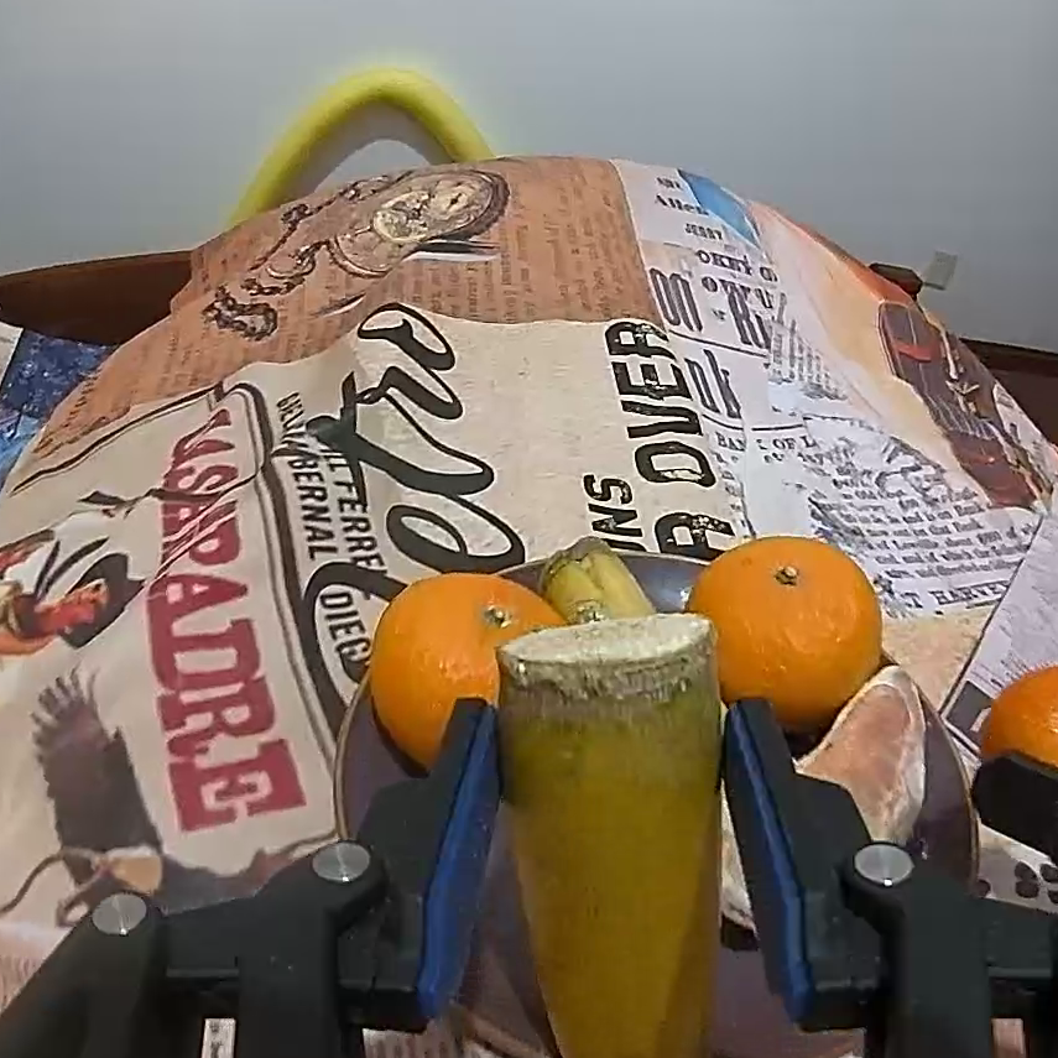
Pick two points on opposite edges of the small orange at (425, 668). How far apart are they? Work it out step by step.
True size ≈ 5.5 cm
Edge pixels: (377, 717), (513, 581)
Size in pixels = √((513 − 377)² + (717 − 581)²) = 192 px
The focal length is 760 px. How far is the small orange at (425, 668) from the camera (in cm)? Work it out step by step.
Distance from the camera = focal length × true size / size in pixels = 760 × 5.5 / 192 = 21.8 cm
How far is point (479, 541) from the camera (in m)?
0.307
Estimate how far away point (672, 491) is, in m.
0.349
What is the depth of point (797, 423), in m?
0.424
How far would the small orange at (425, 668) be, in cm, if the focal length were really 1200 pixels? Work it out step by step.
Distance from the camera = focal length × true size / size in pixels = 1200 × 5.5 / 192 = 34.4 cm
